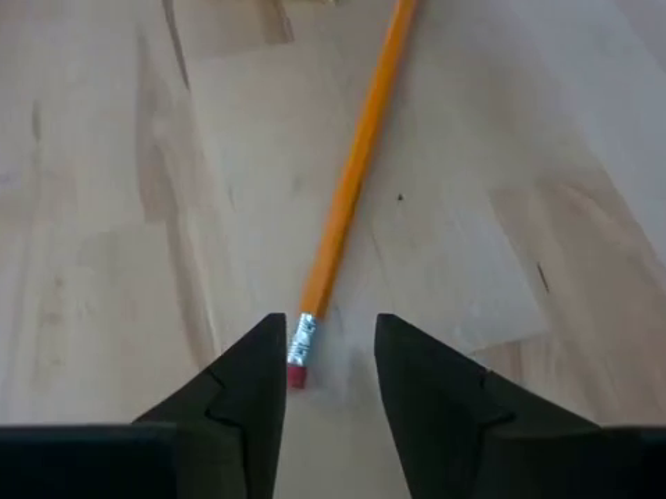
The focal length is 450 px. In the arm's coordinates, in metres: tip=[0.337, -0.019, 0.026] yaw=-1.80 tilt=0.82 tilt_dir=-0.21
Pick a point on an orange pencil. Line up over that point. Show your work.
Orange pencil: pixel (323, 273)
Spot straight below the gripper: (330, 354)
Offset right in the image ≈ -0.002 m
Offset up in the image ≈ 0.024 m
Image right, in the arm's axes = (cos(yaw), sin(yaw)) = (cos(-1.80), sin(-1.80)) = (-0.227, -0.974)
Image up, in the arm's axes = (-sin(yaw), cos(yaw)) = (0.974, -0.227)
Move = offset right * image right + offset up * image up = -0.002 * (-0.227, -0.974) + 0.024 * (0.974, -0.227) = (0.024, -0.004) m
Target = tip + move = (0.337, -0.019) + (0.024, -0.004) = (0.361, -0.023) m
Length of the move = sqrt(0.024^2 + (-0.004)^2) = 0.024 m
Lined up already (within 0.02 m)? 0.024 >= 0.02, so no
